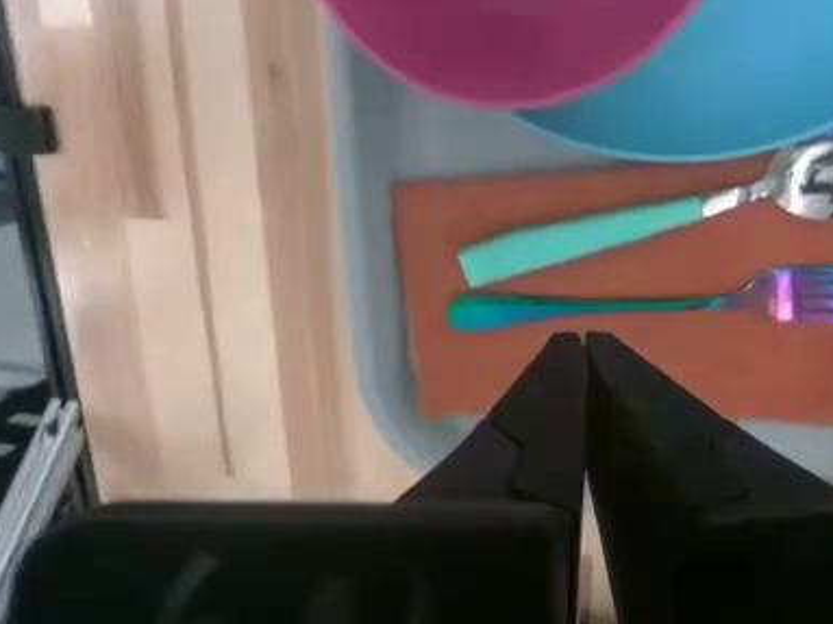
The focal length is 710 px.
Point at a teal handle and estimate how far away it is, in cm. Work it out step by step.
Position in the image: (527, 251)
Opposite edges: (462, 269), (702, 200)
Apparent span = √((702 − 462)² + (269 − 200)²) = 250 px
True span ≈ 11.1 cm
Depth = focal length × true span / apparent span = 710 × 11.1 / 250 = 31.5 cm
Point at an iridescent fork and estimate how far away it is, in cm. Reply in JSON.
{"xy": [807, 294], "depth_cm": 30.2}
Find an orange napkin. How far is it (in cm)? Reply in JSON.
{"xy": [764, 370], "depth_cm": 31.7}
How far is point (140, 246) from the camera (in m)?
0.39
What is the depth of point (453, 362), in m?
0.35
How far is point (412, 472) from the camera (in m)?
0.39
